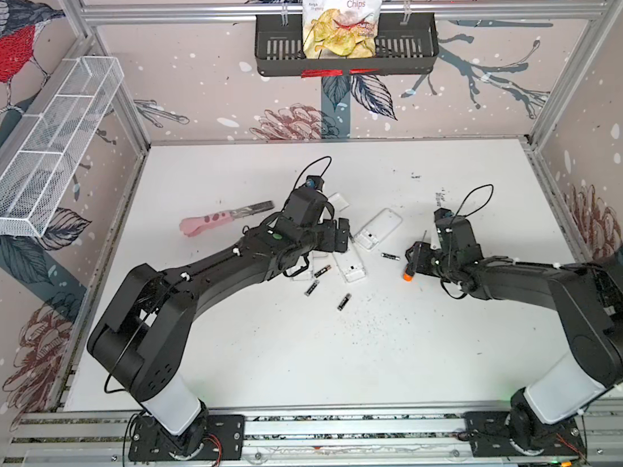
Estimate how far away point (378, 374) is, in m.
0.82
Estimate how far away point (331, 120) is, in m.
1.23
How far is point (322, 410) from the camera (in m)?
0.78
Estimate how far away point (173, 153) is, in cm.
125.4
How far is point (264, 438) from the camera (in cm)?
75.8
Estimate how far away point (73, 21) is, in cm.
94.2
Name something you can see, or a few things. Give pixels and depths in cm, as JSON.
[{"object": "Chuba cassava chips bag", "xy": [341, 8], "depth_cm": 86.2}, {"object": "aluminium base rail", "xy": [57, 437], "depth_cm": 75.9}, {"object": "white wire mesh basket", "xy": [49, 144], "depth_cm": 80.0}]
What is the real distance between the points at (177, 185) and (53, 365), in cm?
49.1
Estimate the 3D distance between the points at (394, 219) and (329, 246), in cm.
30.0
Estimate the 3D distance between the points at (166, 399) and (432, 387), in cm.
52.8
